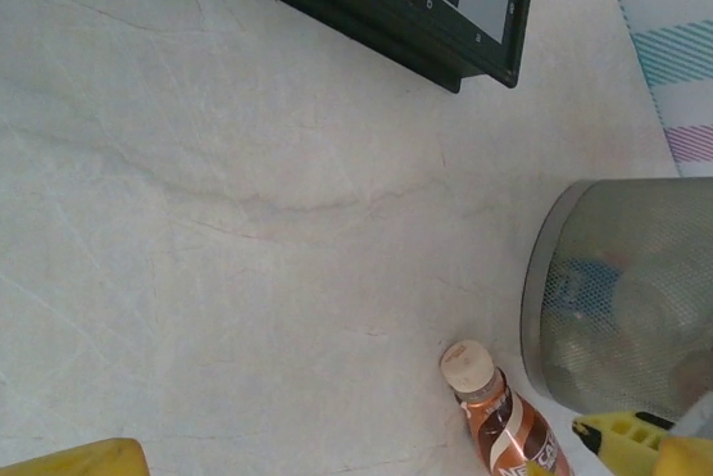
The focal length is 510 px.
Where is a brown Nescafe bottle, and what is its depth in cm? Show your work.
Location: (512, 434)
Edge pixels: (474, 438), (529, 405)
Apparent span = √((529 − 474)² + (438 − 405)²) = 64 px
Physical span ≈ 4.5 cm
Depth = focal length × physical span / apparent span = 510 × 4.5 / 64 = 35.9 cm
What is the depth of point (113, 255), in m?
0.181
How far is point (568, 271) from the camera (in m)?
0.391
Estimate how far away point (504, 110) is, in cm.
35.2
